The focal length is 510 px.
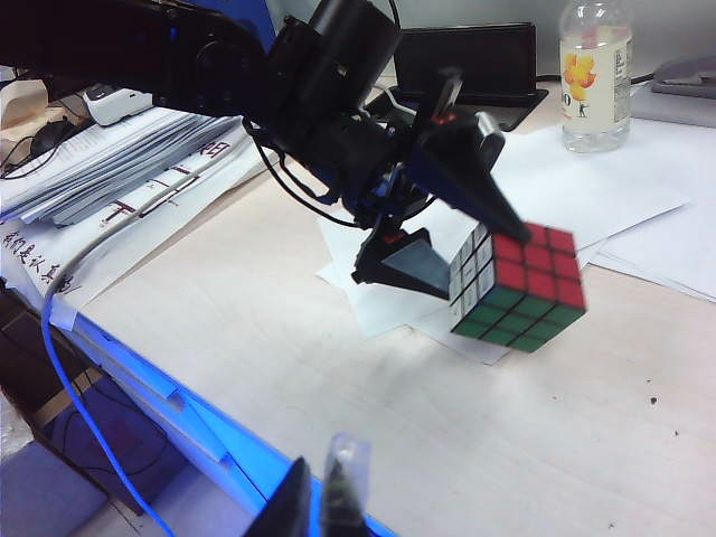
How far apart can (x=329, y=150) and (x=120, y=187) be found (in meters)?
0.488

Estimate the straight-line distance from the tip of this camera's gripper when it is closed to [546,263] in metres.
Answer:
0.238

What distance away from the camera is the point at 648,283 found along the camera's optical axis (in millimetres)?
385

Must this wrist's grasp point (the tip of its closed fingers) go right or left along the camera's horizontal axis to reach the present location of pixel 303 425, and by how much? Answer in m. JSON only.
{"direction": "left", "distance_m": 0.035}

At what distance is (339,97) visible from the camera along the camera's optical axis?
0.343m

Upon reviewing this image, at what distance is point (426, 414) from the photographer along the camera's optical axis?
1.148 ft

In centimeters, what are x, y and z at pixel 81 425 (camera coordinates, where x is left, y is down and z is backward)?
(59.7, 33.5, -107.8)

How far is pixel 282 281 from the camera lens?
1.670ft

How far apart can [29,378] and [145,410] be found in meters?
0.285

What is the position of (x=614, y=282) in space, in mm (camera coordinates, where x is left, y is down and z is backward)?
(-193, 12, -394)

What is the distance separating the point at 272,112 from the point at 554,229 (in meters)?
0.197

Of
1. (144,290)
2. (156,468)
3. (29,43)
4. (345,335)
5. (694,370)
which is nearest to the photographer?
(29,43)

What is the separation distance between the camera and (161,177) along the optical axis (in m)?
0.714

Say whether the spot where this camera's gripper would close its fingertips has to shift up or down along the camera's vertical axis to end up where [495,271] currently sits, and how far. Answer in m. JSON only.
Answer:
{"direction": "up", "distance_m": 0.035}

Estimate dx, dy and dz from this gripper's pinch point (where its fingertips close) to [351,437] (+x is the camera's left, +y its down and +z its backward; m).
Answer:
(0.000, 0.080, -0.254)

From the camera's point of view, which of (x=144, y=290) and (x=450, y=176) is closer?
(x=450, y=176)

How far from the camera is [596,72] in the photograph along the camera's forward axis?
1.595 ft

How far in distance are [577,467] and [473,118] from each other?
21.7cm

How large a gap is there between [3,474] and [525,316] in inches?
47.92

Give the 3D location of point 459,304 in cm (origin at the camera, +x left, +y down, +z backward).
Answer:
(-6.1, 2.4, -32.6)

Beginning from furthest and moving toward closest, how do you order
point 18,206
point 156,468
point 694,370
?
1. point 156,468
2. point 18,206
3. point 694,370

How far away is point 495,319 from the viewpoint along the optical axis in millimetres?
311

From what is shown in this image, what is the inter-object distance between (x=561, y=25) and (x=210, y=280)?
17.19 inches

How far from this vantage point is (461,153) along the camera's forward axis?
318 millimetres

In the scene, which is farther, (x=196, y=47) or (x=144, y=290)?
(x=144, y=290)

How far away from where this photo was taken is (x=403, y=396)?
36.6 cm

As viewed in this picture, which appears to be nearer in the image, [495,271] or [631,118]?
[495,271]
